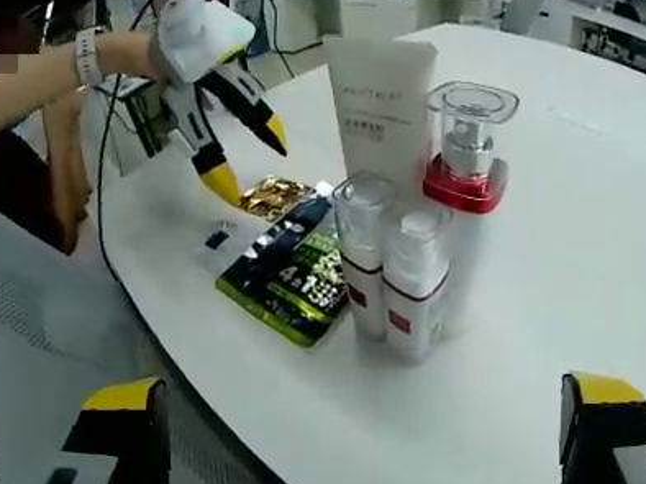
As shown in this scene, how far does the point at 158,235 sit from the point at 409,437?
1.081ft

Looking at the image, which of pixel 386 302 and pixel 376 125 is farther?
pixel 386 302

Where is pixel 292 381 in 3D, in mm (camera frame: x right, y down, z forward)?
(-23, 97, 229)

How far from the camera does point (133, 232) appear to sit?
384 mm

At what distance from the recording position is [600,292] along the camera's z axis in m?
0.219

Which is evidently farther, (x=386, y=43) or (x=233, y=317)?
(x=233, y=317)

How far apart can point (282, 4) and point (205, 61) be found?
336.4 centimetres

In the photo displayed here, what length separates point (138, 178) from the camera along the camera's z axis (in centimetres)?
48.3

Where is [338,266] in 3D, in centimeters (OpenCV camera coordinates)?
(1.3, 2.1, 29.0)

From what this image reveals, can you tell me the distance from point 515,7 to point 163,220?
2.178 meters

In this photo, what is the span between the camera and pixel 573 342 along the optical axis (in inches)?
7.86

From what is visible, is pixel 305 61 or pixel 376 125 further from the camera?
pixel 305 61

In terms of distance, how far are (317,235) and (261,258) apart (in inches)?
2.18

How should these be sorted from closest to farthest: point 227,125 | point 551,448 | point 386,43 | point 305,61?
1. point 386,43
2. point 551,448
3. point 227,125
4. point 305,61

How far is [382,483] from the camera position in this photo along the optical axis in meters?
0.169

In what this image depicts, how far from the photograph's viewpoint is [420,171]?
0.530 ft

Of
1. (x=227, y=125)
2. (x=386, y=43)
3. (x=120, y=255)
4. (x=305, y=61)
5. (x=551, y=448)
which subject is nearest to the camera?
(x=386, y=43)

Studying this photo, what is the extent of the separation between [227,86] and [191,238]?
16.3cm

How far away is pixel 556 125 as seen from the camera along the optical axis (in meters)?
0.407

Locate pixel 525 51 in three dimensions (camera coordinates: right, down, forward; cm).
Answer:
(51.4, -49.9, 69.2)

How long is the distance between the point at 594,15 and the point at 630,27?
0.327m

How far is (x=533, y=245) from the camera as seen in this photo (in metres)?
0.270

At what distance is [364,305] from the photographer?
0.210m
